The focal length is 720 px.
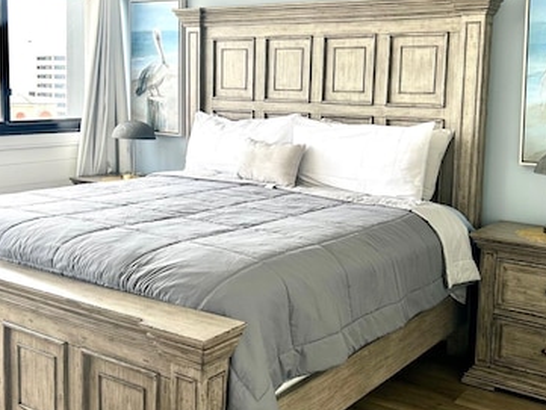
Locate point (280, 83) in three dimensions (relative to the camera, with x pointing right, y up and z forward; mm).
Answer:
(48, 772, 4579)

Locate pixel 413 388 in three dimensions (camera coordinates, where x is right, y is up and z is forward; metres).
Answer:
(0.69, -0.89, 3.58)

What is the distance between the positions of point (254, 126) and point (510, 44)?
157 cm

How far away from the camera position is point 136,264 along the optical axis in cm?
247

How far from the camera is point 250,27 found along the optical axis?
4.68 metres

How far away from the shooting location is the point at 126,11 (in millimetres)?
5456

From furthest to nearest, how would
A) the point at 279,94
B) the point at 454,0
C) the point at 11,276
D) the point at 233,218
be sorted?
the point at 279,94 > the point at 454,0 > the point at 233,218 > the point at 11,276

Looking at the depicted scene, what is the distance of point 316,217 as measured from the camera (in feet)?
10.7

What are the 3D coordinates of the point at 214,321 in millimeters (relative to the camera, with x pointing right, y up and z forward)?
(-173, -340, 2129)

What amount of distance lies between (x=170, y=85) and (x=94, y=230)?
2.60m

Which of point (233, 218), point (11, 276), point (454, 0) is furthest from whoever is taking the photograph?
point (454, 0)

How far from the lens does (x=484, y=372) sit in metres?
3.60

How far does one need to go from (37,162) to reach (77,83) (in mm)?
767

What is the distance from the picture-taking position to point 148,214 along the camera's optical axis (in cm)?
322

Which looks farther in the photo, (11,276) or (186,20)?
(186,20)

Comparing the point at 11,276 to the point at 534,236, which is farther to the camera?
the point at 534,236

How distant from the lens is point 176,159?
5309 millimetres

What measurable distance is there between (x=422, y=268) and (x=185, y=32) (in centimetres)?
262

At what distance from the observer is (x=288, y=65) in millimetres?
4536

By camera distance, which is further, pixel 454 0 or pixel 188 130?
pixel 188 130

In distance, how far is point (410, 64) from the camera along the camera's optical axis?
13.4 ft

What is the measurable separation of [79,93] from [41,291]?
3.34 metres

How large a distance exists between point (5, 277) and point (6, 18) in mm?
2866
